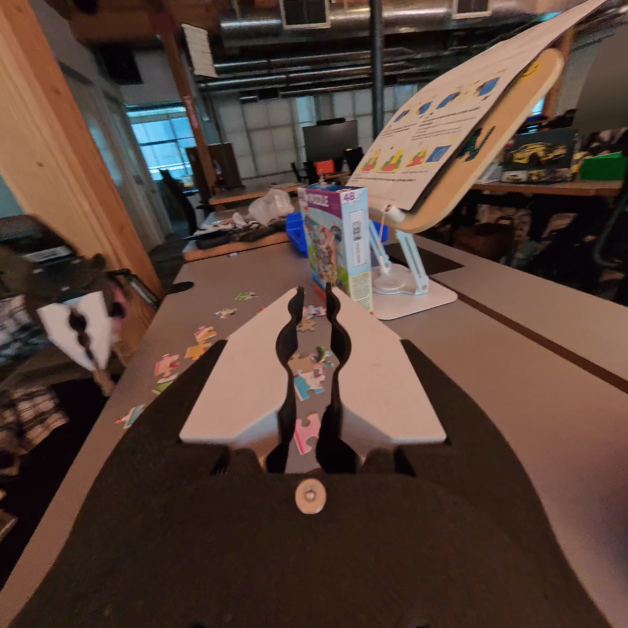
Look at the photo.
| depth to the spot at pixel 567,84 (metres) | 4.84 |
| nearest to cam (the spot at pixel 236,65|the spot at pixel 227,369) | spot at pixel 227,369 |
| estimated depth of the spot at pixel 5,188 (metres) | 2.10 |
